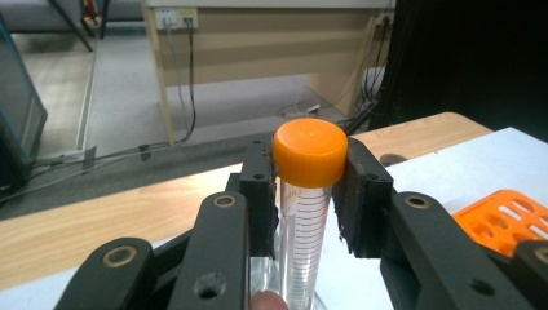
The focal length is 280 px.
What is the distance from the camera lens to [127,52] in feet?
9.062

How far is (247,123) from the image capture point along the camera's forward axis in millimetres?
1773

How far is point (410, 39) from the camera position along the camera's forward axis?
1223 mm

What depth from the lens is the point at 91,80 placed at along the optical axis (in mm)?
2156

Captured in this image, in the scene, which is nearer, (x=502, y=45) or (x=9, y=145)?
(x=502, y=45)

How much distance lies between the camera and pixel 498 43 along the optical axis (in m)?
1.003

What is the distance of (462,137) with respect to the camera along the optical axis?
0.481 m

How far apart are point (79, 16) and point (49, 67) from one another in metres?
0.718

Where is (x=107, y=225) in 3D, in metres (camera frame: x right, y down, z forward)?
(-0.171, 0.073, 0.288)

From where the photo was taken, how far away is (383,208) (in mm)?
80

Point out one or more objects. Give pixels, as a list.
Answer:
- clear graduated tube [309, 194]

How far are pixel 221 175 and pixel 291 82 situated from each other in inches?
82.88

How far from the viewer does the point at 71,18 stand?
2.549 metres

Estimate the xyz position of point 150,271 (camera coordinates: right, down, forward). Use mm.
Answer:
(-26, 25, 60)

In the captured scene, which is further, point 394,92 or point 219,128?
point 219,128

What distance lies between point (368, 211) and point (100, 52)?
3.299m

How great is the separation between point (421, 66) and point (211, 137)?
1138 mm
